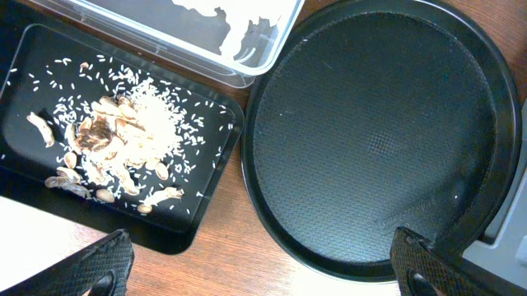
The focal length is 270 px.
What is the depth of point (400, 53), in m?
0.34
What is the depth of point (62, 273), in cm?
6.4
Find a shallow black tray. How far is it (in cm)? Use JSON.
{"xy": [39, 40], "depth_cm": 28.9}
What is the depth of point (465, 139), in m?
0.36
